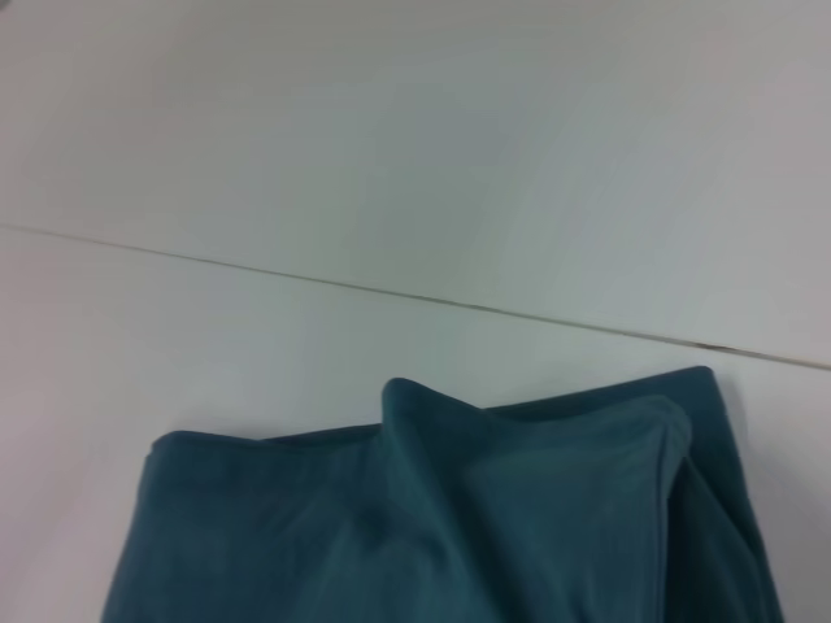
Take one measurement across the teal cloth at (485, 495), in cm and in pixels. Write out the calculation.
Actual size ≈ 26.2 cm
Edges: (139, 495), (745, 495)
Size in the image = 745 − 139 = 606 px
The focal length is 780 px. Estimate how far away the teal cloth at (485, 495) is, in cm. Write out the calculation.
Distance from the camera = focal length × actual size / size in the image = 780 × 26.2 / 606 = 33.7 cm
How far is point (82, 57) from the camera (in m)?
0.67
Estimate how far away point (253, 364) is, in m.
0.41
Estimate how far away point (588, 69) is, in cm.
48.5
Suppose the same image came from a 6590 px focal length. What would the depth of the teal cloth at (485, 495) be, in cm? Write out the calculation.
Distance from the camera = focal length × actual size / size in the image = 6590 × 26.2 / 606 = 284.9 cm
